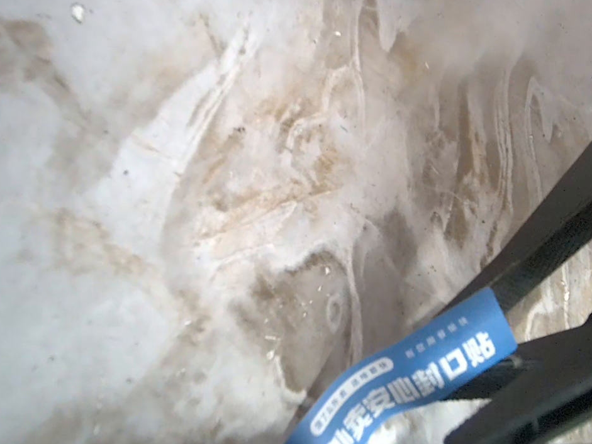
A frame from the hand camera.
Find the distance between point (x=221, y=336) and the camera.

9.7cm

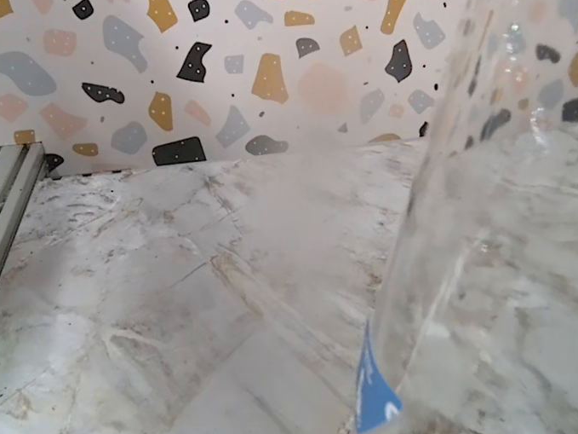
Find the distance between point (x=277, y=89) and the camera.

63.4cm

